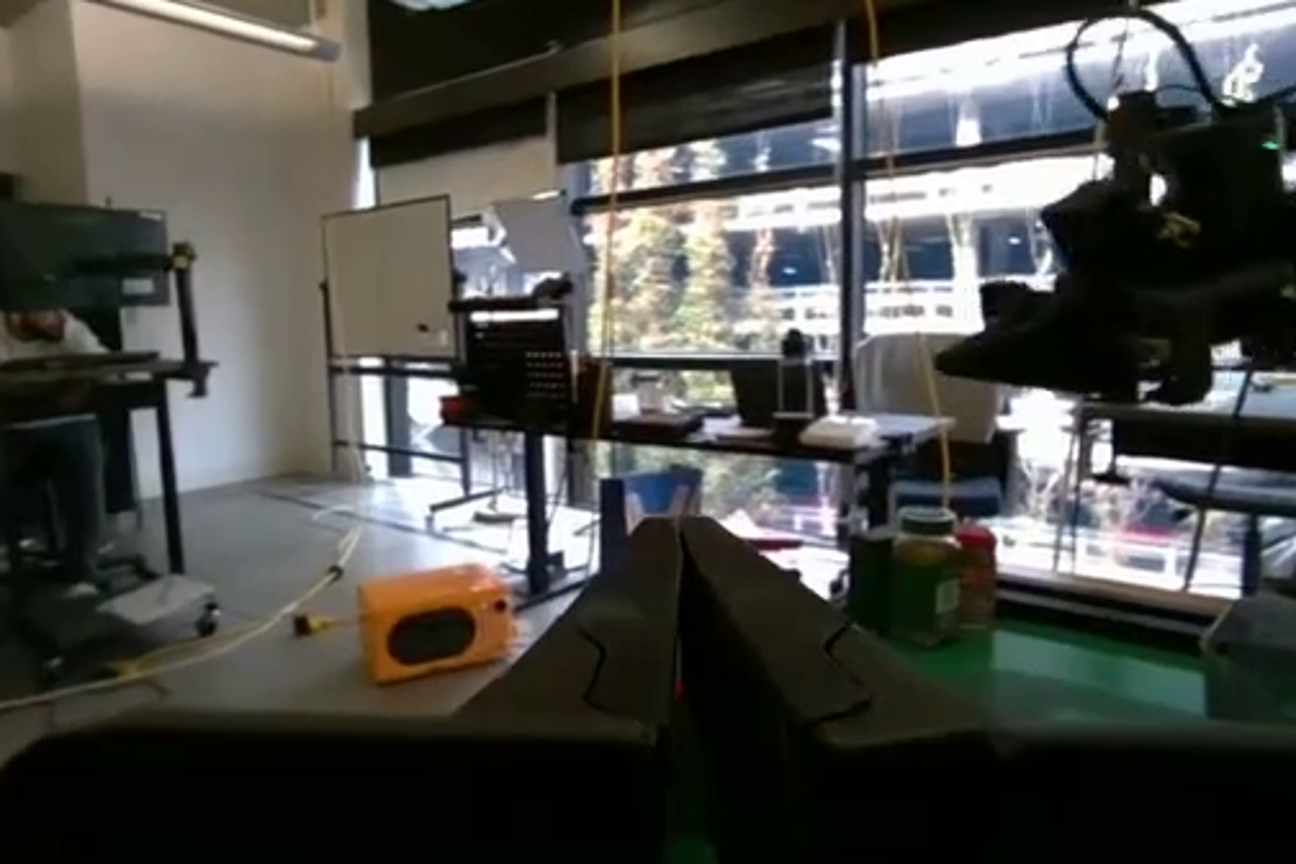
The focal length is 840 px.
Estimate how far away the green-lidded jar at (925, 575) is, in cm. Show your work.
Actual size ≈ 11.3 cm
Edges: (922, 643), (929, 507)
Size in the image = √((929 - 922)² + (643 - 507)²) = 136 px
Depth = focal length × actual size / size in the image = 840 × 11.3 / 136 = 69.8 cm
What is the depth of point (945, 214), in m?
3.114
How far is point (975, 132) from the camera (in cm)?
299.3
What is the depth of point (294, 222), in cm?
480.8
